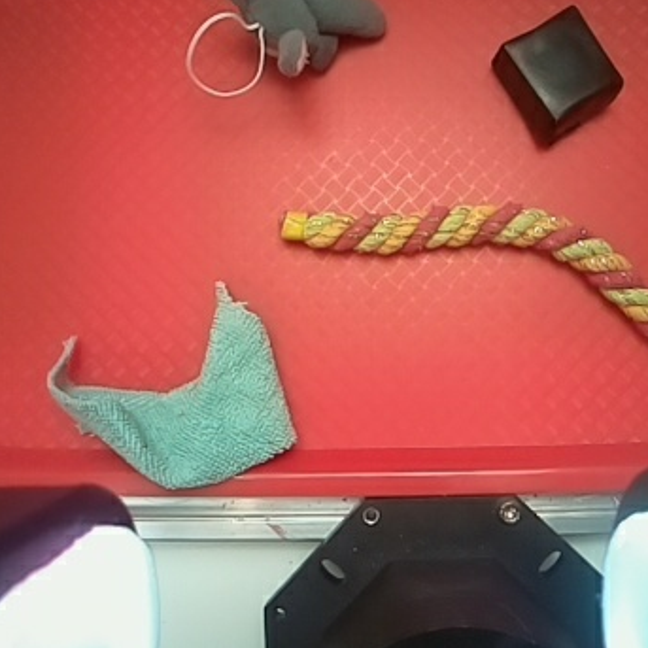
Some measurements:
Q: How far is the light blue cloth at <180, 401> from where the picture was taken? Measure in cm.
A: About 29.0 cm
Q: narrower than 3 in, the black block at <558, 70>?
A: Yep
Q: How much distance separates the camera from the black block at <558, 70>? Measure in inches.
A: About 11.5 in
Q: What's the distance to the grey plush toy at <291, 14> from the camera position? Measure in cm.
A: About 28.7 cm
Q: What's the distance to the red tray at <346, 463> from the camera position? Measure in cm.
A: About 29.2 cm
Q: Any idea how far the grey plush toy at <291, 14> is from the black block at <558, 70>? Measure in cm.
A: About 12.8 cm
